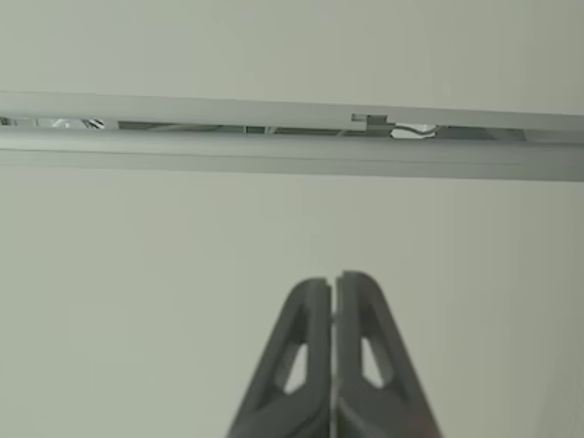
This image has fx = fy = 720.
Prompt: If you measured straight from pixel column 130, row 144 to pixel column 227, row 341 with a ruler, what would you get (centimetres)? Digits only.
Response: 26.0

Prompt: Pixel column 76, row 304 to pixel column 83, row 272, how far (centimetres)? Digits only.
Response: 4.4

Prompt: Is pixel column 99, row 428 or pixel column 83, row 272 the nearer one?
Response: pixel column 83, row 272

